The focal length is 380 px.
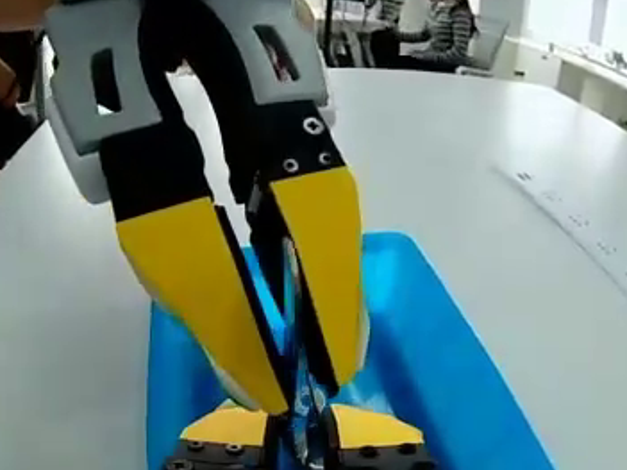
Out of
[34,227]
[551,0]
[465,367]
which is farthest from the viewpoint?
[551,0]

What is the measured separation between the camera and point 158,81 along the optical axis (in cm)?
8.9

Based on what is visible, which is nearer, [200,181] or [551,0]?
[200,181]

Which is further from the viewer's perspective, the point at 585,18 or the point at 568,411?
the point at 585,18

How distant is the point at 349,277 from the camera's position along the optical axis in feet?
0.279

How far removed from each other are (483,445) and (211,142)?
0.376 metres

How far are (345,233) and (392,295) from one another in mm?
114

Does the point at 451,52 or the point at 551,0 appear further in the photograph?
the point at 551,0

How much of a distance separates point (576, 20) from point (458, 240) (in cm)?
539.4

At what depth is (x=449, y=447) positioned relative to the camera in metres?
0.137

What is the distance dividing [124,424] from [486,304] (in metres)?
0.215

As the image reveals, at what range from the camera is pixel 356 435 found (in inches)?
3.47

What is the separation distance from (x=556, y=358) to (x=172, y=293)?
21.4 cm

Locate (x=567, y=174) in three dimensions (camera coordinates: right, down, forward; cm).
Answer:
(31.6, -7.6, 39.0)

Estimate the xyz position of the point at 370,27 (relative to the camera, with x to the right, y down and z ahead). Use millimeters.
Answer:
(352, -1258, 2036)

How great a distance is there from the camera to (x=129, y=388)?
6.33 inches

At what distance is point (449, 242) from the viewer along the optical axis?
0.883 ft

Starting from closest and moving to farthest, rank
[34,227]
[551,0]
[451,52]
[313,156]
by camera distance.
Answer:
[313,156]
[34,227]
[451,52]
[551,0]

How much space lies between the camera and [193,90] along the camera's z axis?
22.63 inches

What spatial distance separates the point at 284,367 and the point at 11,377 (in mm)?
185

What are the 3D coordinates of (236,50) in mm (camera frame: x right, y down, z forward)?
(-22, -53, 99)

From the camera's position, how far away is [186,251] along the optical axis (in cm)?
7.3

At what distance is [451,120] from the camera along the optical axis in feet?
1.650
